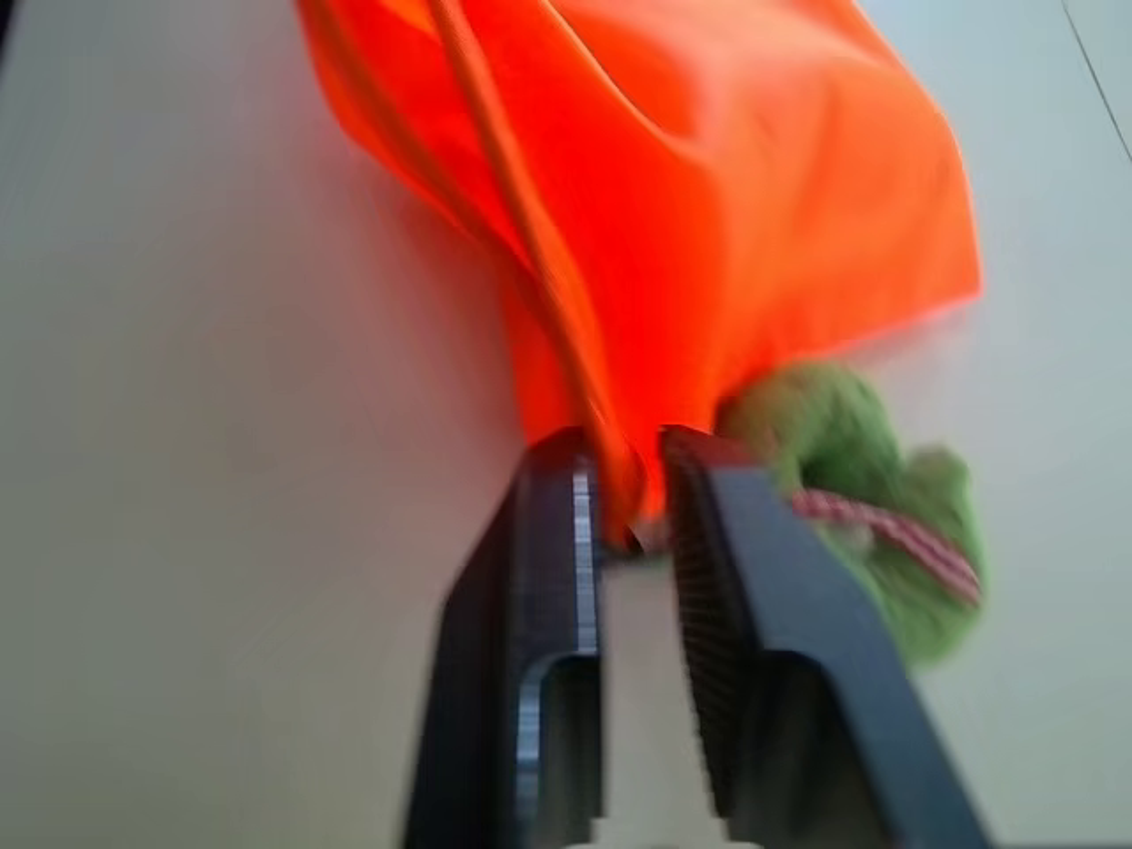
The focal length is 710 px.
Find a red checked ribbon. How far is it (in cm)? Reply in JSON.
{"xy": [933, 552], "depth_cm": 13.5}
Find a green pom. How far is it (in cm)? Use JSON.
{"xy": [810, 420], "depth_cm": 13.8}
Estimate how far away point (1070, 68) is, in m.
0.341
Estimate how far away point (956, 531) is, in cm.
13.8
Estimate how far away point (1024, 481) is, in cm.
21.1
